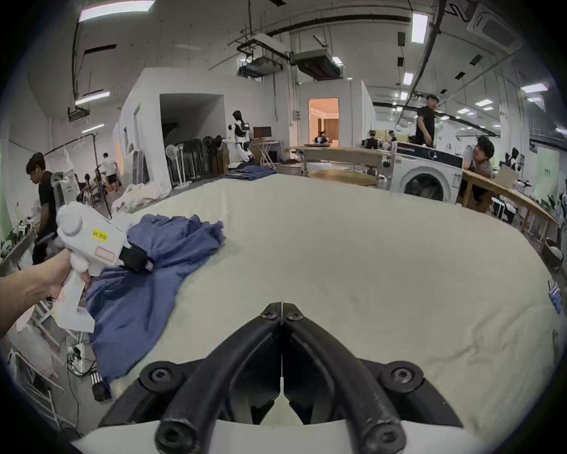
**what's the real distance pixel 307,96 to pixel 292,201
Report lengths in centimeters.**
Straight line: 644.1 cm.

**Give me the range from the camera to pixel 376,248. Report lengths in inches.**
Maybe 14.2 in.

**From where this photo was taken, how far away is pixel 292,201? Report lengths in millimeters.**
About 638 mm from the camera.

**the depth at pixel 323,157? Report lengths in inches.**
Close to 57.0 in.

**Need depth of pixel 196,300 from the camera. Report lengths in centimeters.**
The camera is 24.9 cm from pixel 196,300.

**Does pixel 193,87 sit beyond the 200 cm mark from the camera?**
yes

